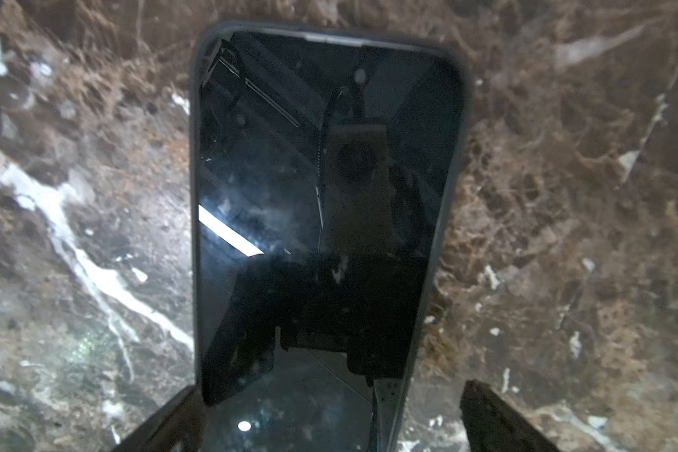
The phone case at column 449, row 203 lies roughly 7.3 centimeters from the fingertips.
Lining the jaws up with the black phone at column 324, row 212 requires a translation of 0.2 centimeters left and 5.6 centimeters up.
In the gripper's forward direction, the gap from the tips to the black phone at column 324, row 212 measures 2.2 centimeters.
